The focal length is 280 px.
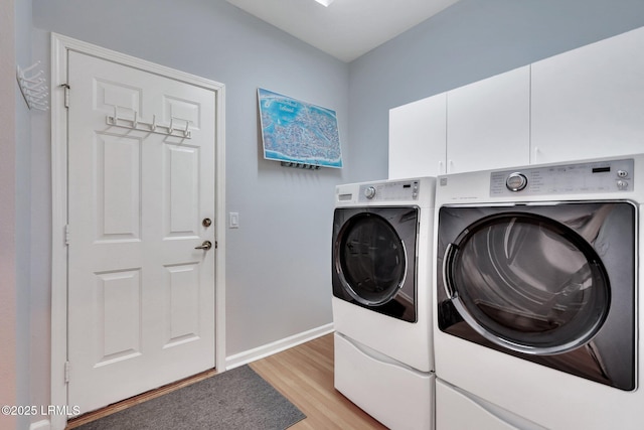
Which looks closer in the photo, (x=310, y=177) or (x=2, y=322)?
(x=2, y=322)

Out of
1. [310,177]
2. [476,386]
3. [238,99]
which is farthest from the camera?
[310,177]

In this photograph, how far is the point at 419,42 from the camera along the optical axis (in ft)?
7.42

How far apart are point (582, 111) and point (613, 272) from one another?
2.73 feet

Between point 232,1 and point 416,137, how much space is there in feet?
5.38

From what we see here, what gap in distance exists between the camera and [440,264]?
118 centimetres

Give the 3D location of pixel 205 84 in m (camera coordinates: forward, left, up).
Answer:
(1.93, 0.81, 0.91)

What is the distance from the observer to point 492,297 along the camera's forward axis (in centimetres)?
107

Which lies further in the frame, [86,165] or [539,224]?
[86,165]

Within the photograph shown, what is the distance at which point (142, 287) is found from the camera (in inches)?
67.8

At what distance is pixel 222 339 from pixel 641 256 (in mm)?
2184

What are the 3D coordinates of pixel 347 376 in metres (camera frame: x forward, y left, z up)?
(1.64, -0.15, -0.95)

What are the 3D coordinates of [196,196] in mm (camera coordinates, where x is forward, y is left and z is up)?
(1922, 865, 125)

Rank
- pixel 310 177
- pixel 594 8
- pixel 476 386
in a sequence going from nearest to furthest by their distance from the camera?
pixel 476 386 → pixel 594 8 → pixel 310 177

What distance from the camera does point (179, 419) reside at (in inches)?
60.2

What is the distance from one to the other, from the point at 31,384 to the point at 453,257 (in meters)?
2.14

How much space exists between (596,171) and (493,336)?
2.14ft

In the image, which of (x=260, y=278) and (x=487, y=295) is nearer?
(x=487, y=295)

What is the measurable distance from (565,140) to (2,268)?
2.20 metres

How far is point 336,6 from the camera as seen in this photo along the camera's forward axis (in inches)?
80.7

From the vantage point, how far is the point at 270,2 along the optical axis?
6.60 ft

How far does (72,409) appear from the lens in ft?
4.99

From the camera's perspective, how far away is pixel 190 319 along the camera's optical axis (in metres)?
1.90
